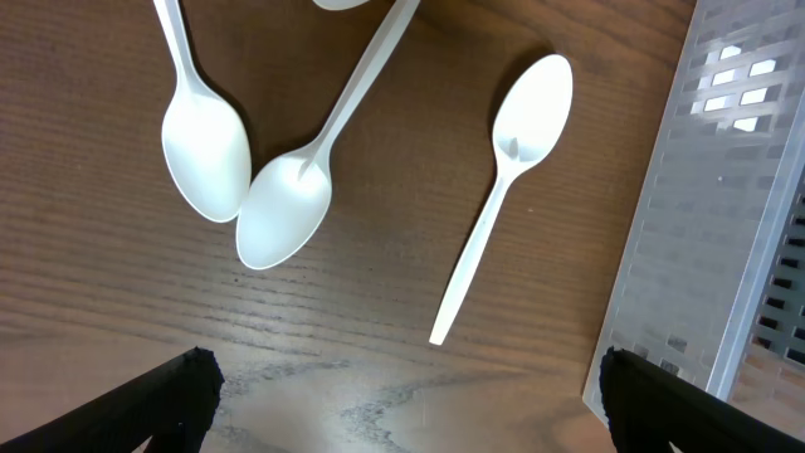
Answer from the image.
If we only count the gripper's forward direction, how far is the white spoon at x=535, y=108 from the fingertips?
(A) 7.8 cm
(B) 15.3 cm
B
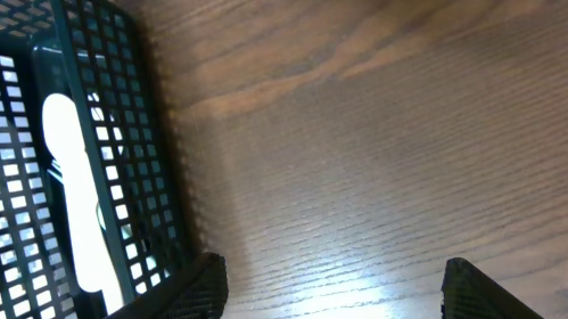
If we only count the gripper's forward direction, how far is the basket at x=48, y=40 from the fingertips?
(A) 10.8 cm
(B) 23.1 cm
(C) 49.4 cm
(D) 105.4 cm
B
